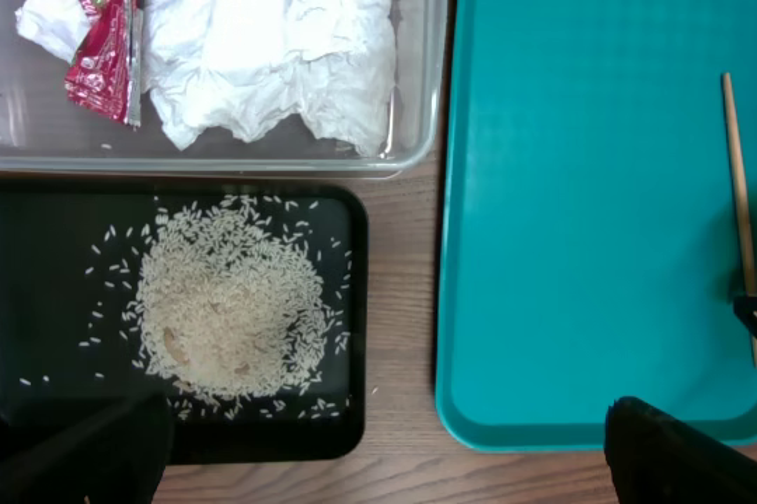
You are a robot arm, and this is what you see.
Prompt: Give the distance from the end effector fingertips to the black tray located at (x=48, y=217).
Response: 31.6 cm.

